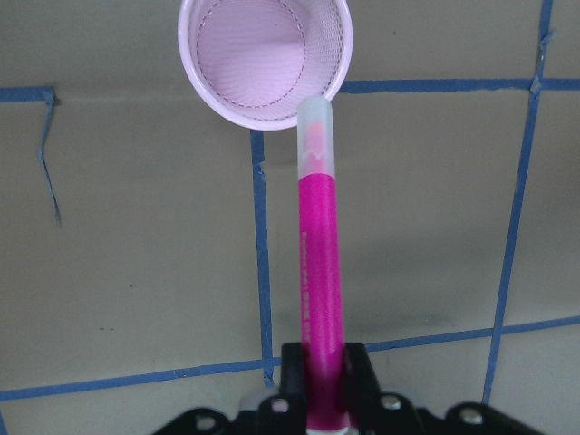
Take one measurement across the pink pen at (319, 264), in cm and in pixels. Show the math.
True span ≈ 1.5 cm
Edge pixels: (300, 265), (339, 263)
Apparent span = √((339 − 300)² + (265 − 263)²) = 39 px
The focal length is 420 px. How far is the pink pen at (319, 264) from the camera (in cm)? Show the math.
Depth = focal length × true span / apparent span = 420 × 1.5 / 39 = 16.2 cm
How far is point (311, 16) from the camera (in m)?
0.267
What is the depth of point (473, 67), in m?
0.342
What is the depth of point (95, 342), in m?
0.358
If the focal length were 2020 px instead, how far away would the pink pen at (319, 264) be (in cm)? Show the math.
Depth = focal length × true span / apparent span = 2020 × 1.5 / 39 = 77.7 cm
